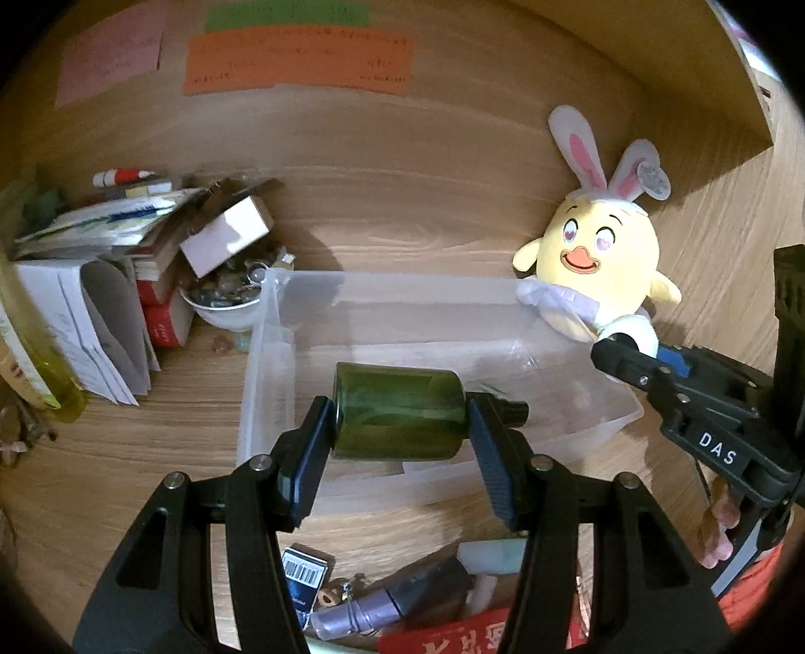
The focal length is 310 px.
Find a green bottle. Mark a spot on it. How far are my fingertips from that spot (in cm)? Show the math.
Where the fingertips would meet: pixel (401, 406), depth ≈ 13.1 cm
Green bottle: pixel (392, 414), depth ≈ 10.7 cm
Forward = object depth − fingertip depth = 10.7 − 13.1 = -2.4 cm
Right of the fingertips ≈ -0.3 cm
Down from the fingertips ≈ -0.3 cm
Total distance = √(forward² + right² + down²) = √((-2.4)² + (-0.3)² + (-0.3)²) = 2.4 cm
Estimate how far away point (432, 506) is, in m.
0.180
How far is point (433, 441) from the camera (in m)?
0.111
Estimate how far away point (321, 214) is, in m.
0.293
